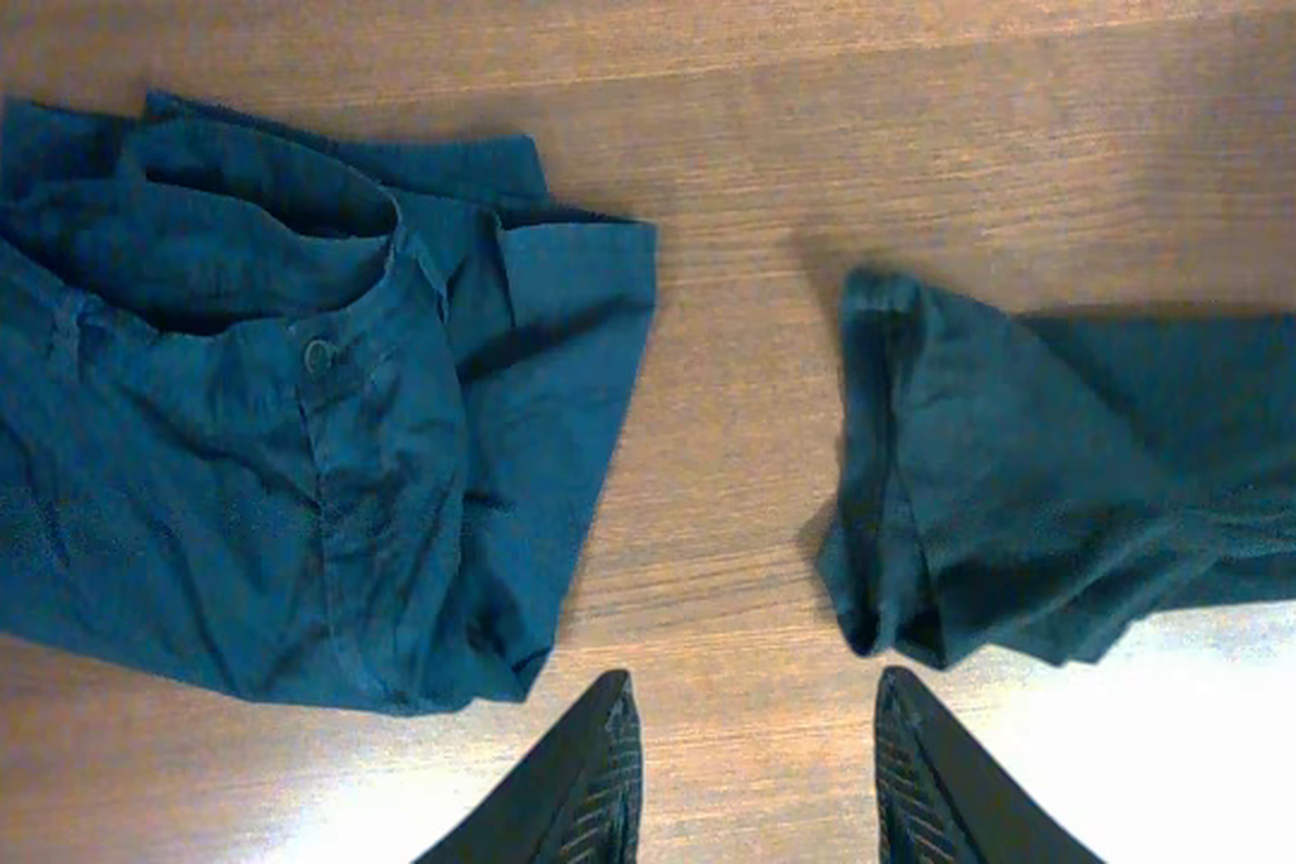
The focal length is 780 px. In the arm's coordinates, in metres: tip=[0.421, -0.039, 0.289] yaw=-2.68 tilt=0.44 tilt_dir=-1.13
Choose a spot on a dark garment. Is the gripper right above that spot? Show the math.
Dark garment: pixel (1110, 469)
Going straight down, the gripper lands at: (752, 493)
Error right in the image ≈ 0.171 m
Error up in the image ≈ 0.016 m
Image right, in the arm's axes = (cos(yaw), sin(yaw)) = (cos(-2.68), sin(-2.68)) = (-0.895, -0.445)
Image up, in the arm's axes = (-sin(yaw), cos(yaw)) = (0.445, -0.895)
Move = error right * image right + error up * image up = 0.171 * (-0.895, -0.445) + 0.016 * (0.445, -0.895) = (-0.146, -0.090) m
New position = tip + move = (0.421, -0.039) + (-0.146, -0.090) = (0.275, -0.129) m
Distance to move = sqrt((-0.146)^2 + (-0.090)^2) = 0.172 m
Lined up (within 0.02 m)? 0.172 >= 0.02, so no
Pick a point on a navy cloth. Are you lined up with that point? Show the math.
Navy cloth: pixel (320, 327)
Going straight down, the gripper lands at: (752, 493)
Error right in the image ≈ -0.183 m
Error up in the image ≈ 0.073 m
Image right, in the arm's axes = (cos(yaw), sin(yaw)) = (cos(-2.68), sin(-2.68)) = (-0.895, -0.445)
Image up, in the arm's axes = (-sin(yaw), cos(yaw)) = (0.445, -0.895)
Move = error right * image right + error up * image up = -0.183 * (-0.895, -0.445) + 0.073 * (0.445, -0.895) = (0.196, 0.016) m
New position = tip + move = (0.421, -0.039) + (0.196, 0.016) = (0.617, -0.023) m
Distance to move = sqrt(0.196^2 + 0.016^2) = 0.197 m
Lined up (within 0.02 m)? 0.197 >= 0.02, so no
